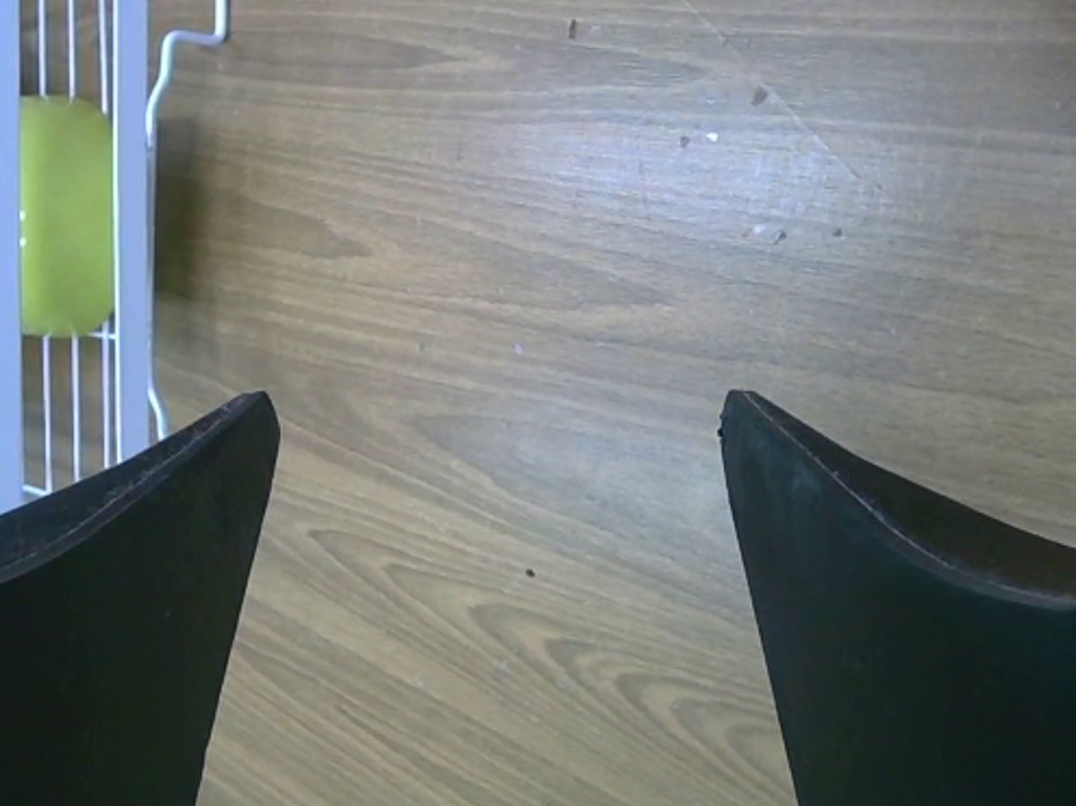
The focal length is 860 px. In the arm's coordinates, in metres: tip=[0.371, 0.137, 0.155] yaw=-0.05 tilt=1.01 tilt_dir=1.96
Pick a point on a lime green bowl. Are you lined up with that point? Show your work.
Lime green bowl: at (68, 133)
Going straight down, the gripper lands at: (761, 362)
Error right in the image: about -0.272 m
Error up in the image: about 0.093 m
Image right, in the arm's axes = (cos(yaw), sin(yaw)) = (cos(-0.05), sin(-0.05)) = (0.999, -0.050)
Image up, in the arm's axes = (-sin(yaw), cos(yaw)) = (0.050, 0.999)
Move = error right * image right + error up * image up = -0.272 * (0.999, -0.050) + 0.093 * (0.050, 0.999) = (-0.267, 0.107) m
New position = tip + move = (0.371, 0.137) + (-0.267, 0.107) = (0.104, 0.244) m
Distance to move = sqrt((-0.267)^2 + 0.107^2) = 0.288 m
Lined up (within 0.02 m)? 0.288 >= 0.02, so no
